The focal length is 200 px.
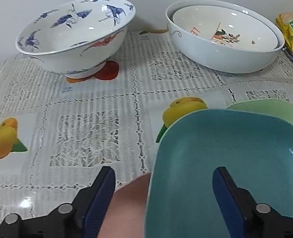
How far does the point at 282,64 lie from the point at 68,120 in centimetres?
37.8

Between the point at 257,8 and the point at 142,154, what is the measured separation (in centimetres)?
41.6

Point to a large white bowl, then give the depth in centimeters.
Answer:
(227, 51), 21.2 centimeters

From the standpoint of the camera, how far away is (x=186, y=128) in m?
0.152

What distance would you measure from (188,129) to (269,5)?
42.0cm

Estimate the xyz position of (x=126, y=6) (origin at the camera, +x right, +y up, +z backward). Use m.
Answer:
(-0.033, 0.171, -0.265)

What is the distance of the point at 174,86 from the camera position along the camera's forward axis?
0.260 metres

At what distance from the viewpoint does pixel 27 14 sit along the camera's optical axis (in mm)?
298

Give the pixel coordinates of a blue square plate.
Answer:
(236, 177)

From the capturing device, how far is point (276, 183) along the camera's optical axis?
0.129 m

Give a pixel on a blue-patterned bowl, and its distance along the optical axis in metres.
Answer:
(75, 39), 0.311 metres

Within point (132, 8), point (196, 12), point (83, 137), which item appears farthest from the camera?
point (196, 12)

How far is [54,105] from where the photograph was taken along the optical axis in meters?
0.247

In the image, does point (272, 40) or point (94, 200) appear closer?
point (94, 200)

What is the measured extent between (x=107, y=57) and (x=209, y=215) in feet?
0.717

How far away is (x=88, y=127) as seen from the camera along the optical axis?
0.223m

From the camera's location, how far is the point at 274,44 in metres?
0.246

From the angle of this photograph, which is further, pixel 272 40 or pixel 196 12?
pixel 196 12

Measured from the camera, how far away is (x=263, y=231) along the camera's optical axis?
5.5cm

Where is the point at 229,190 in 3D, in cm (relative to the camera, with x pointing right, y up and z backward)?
(3.9, -3.4, -8.3)
